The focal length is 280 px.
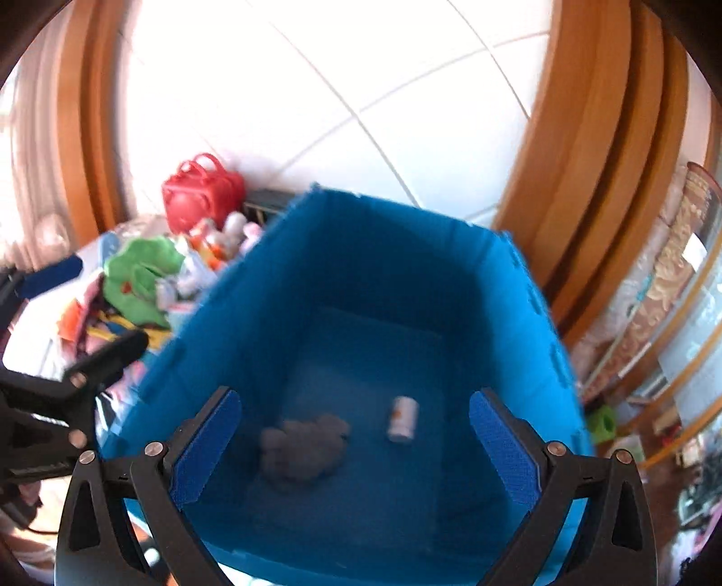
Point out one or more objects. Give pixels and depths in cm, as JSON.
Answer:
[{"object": "small white bottle", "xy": [401, 419], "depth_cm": 45.9}, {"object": "grey plush toy", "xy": [303, 446], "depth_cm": 37.4}, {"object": "big blue crate", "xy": [234, 307], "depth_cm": 28.3}, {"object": "red toy bag", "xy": [202, 189], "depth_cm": 63.1}]

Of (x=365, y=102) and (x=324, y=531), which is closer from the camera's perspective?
(x=324, y=531)

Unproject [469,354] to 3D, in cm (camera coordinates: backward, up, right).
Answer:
(-49.4, -8.9, 21.6)

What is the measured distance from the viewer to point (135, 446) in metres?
0.137

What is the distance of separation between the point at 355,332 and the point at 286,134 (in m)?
0.592

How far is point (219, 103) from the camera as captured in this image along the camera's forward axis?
2.004ft

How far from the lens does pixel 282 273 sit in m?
0.399

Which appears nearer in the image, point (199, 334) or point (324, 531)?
point (199, 334)

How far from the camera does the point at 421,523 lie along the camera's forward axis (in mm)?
347

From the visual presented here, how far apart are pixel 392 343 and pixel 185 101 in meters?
1.007

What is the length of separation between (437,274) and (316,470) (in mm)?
446

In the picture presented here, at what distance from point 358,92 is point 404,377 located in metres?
0.718

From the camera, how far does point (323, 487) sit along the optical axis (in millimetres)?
379

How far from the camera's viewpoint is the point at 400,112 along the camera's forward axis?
1.932 ft

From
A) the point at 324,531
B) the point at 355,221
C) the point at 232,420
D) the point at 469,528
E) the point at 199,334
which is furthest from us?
the point at 355,221

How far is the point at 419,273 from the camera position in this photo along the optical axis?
585mm

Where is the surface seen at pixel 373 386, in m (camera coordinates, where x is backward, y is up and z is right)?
(-0.540, -0.159, 0.035)

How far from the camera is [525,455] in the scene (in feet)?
0.206
